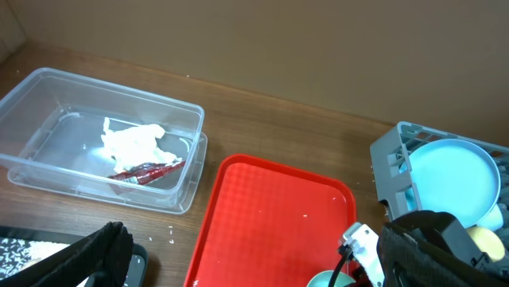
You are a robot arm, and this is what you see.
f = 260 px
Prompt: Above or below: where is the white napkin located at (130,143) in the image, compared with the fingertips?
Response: Above.

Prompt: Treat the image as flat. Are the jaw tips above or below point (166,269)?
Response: Above.

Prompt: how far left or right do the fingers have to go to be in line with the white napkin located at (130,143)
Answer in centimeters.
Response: Left by 22.5 centimeters.

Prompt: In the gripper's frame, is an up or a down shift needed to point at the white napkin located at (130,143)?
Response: Down.

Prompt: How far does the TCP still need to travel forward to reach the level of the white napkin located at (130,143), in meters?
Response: Approximately 0.347 meters.

